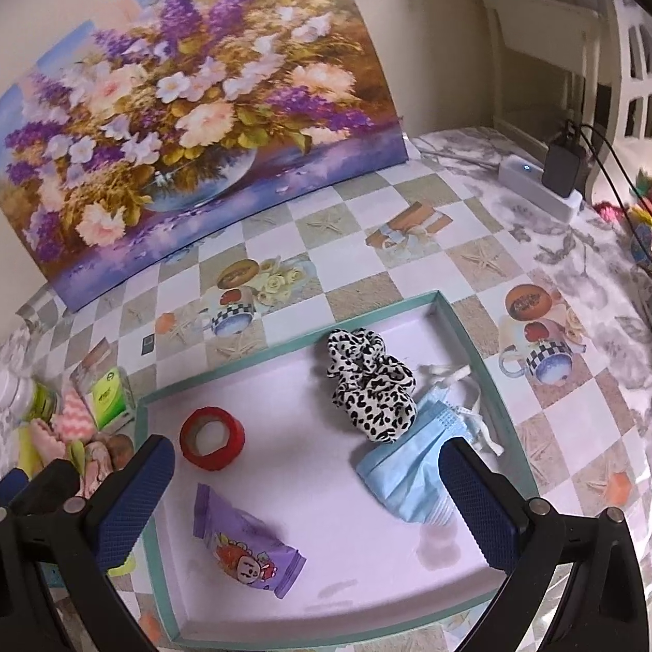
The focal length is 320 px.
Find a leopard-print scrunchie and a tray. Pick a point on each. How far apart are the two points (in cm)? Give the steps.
Leopard-print scrunchie: at (374, 389), depth ≈ 21.9 cm
Tray: at (376, 576), depth ≈ 17.9 cm
Gap in the image plane ≈ 13.4 cm
Depth gap = 21.9 - 17.9 = 4.0 cm
Total distance = sqrt(gap in the image plane^2 + depth gap^2) = sqrt(13.4^2 + 4.0^2) = 14.0 cm
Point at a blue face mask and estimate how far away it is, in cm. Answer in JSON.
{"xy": [400, 473], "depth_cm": 19.4}
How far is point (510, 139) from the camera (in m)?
0.375
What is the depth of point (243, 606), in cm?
18.7
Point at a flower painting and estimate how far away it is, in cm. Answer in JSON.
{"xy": [216, 101], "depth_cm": 30.1}
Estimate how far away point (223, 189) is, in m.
0.380
